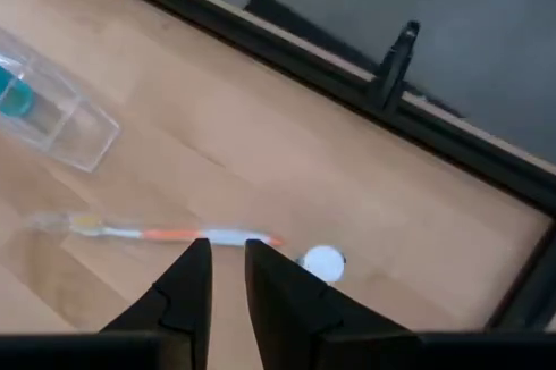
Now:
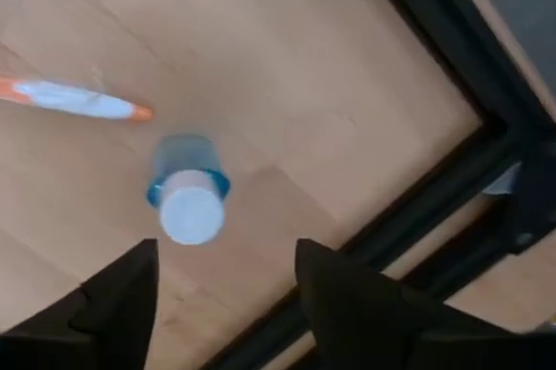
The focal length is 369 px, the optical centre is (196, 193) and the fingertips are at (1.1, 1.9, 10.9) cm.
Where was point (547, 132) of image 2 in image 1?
out of view
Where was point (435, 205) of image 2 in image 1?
[545, 287]
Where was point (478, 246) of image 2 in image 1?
out of view
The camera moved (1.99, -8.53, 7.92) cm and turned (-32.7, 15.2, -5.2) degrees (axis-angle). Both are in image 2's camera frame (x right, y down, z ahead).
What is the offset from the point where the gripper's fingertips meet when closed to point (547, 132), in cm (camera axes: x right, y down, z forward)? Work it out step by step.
Match in image 1: out of view, so can't triangulate
Estimated depth ≈ 20.2 cm
Right of the camera ≈ 19.4 cm
Down from the camera ≈ -3.4 cm
Offset = (right, down, depth) − fingertips = (19.4, -3.4, 20.2) − (1.1, 1.9, 10.9) = (18.3, -5.3, 9.3) cm
Between the fingers? no
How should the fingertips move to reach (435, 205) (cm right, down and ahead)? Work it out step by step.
Match in image 1: (545, 287)
Lens distortion: small
With the camera's turn undone = (545, 287) rotated by (32.7, -15.2, 5.2) degrees = (395, 95)
Parallax in y = 95 − 205 = -110 px
Pixels from centre = 95 − 193 = -98 px
Depth = (focal length × move down − pixels from centre × move ahead) / parallax = (369 × (-8.53) − (-98) × 7.92) / (-110) = (-3147.57 − (-776.16)) / (-110) = -2371.41 / (-110) = 21.6 cm
Right of the camera = (x − centre x) × depth / focal length = (435 − 196) × 21.6 / 369 = 14.0 cm
Down from the camera = (y − centre y) × depth / focal length = (205 − 193) × 21.6 / 369 = 0.7 cm
Offset = (right, down, depth) − fingertips = (14.0, 0.7, 21.6) − (1.1, 1.9, 10.9) = (12.9, -1.2, 10.7) cm
Between the fingers? no
